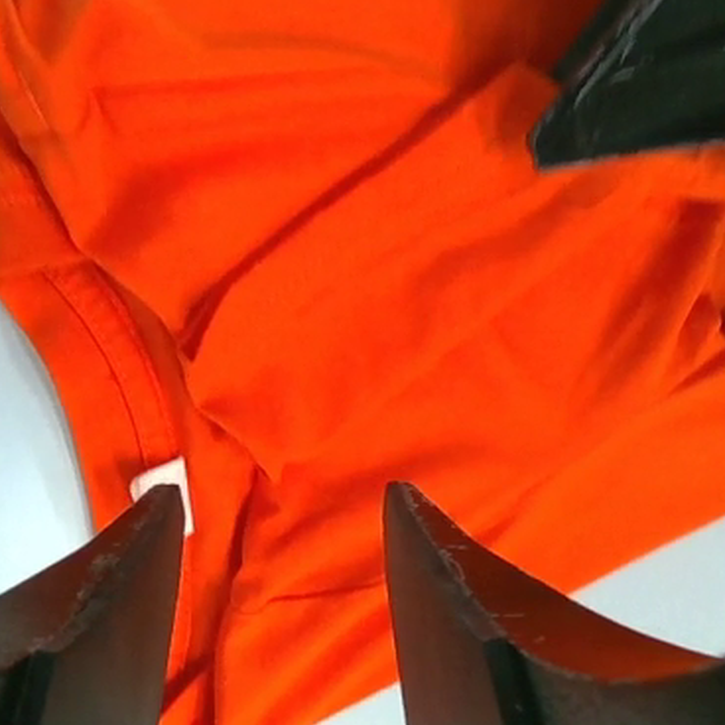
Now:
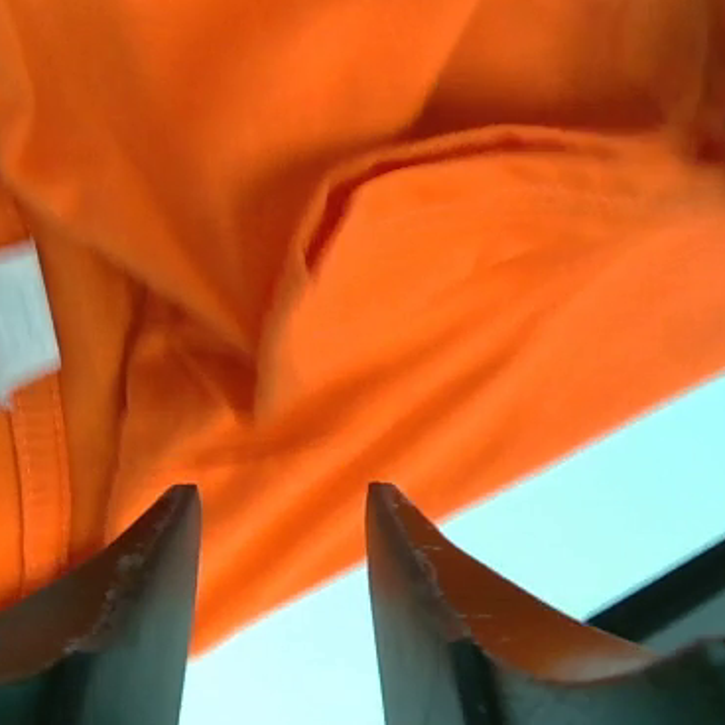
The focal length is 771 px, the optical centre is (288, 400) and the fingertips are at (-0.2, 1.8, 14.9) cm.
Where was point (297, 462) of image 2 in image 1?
[356, 597]
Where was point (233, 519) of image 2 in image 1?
[304, 639]
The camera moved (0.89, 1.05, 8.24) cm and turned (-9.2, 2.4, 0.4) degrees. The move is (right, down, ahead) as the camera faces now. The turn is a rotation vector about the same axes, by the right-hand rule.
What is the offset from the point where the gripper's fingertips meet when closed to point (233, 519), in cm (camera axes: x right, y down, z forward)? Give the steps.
Match in image 1: (304, 639)
Lens distortion: small
Corrected for the turn = (304, 639) rotated by (9.2, -2.4, -0.4) degrees = (273, 509)
Parallax in x = 273 - 233 = 40 px
Pixels from centre = 273 - 288 = -15 px
Depth = (focal length * move right - pixels from centre * move ahead) / parallax = (771 * 0.89 - (-15) * 8.24) / 40 = (686.19 - (-123.6)) / 40 = 809.79 / 40 = 20.2 cm
Right of the camera = (x - centre x) * depth / focal length = (233 - 288) * 20.2 / 771 = -1.4 cm
Down from the camera = (y - centre y) * depth / focal length = (519 - 400) * 20.2 / 771 = 3.1 cm
Offset = (right, down, depth) - fingertips = (-1.4, 3.1, 20.2) - (-0.2, 1.8, 14.9) = (-1.2, 1.3, 5.3) cm
Between the fingers? no
